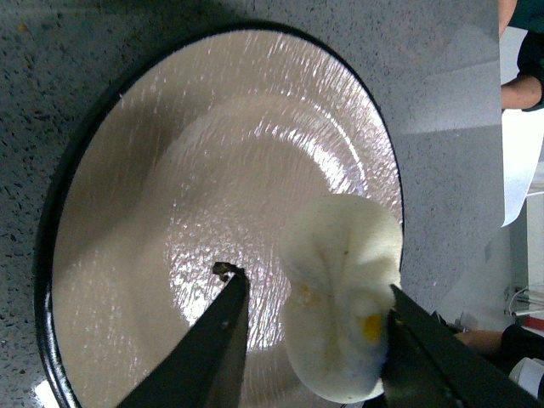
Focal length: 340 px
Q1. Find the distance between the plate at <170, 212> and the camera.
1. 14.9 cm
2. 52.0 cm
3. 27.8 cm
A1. 1. 14.9 cm

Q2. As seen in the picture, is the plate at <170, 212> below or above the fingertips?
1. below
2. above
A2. 2. above

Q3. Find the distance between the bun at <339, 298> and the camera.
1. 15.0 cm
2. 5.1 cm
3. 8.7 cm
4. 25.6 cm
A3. 3. 8.7 cm

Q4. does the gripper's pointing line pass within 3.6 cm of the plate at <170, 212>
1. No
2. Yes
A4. 1. No

